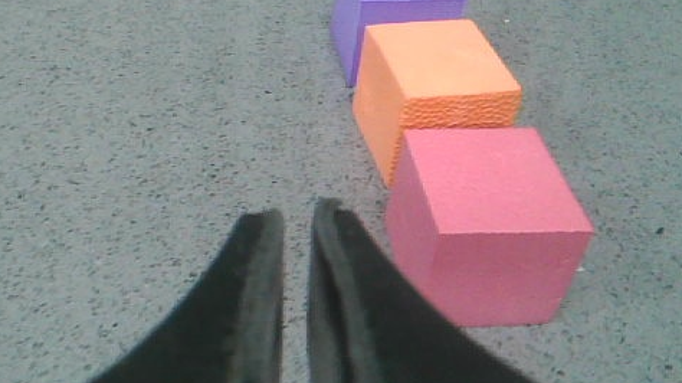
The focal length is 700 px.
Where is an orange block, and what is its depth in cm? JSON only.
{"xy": [432, 88], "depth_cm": 32.2}
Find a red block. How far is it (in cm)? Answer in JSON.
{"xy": [485, 219], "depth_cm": 26.0}
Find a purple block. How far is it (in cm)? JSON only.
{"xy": [396, 2], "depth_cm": 38.8}
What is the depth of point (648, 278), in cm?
31.9
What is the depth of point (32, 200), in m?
0.332
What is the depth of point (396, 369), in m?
0.067
